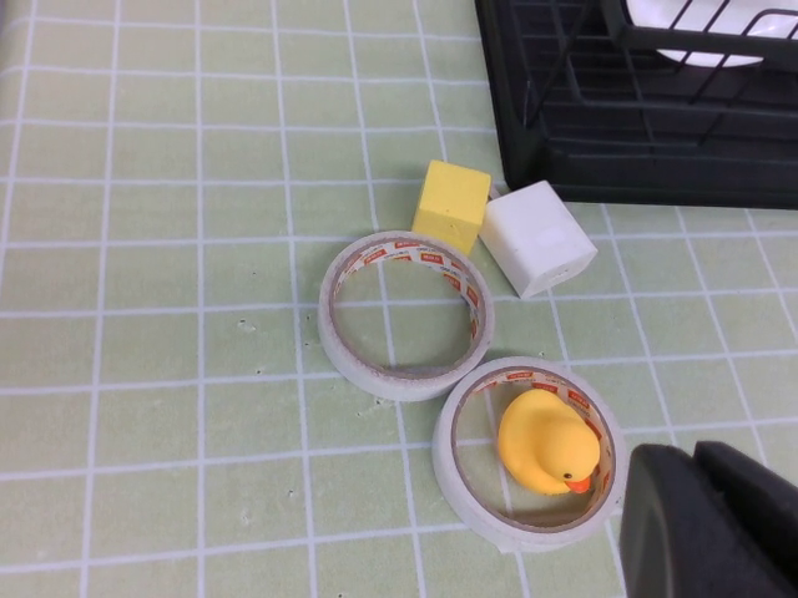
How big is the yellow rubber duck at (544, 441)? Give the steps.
True size ≈ 4.9 cm
Opposite edges: (500, 427), (597, 459)
Apparent size = √((597 − 500)² + (459 − 427)²) = 102 px
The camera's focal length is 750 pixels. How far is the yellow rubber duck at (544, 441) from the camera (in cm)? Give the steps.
Depth = focal length × true size ÷ apparent size = 750 × 4.9 ÷ 102 = 36.0 cm
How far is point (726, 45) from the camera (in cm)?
38.1
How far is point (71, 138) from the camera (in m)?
0.447
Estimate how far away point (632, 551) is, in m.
0.110
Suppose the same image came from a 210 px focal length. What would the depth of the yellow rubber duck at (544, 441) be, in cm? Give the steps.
Depth = focal length × true size ÷ apparent size = 210 × 4.9 ÷ 102 = 10.1 cm
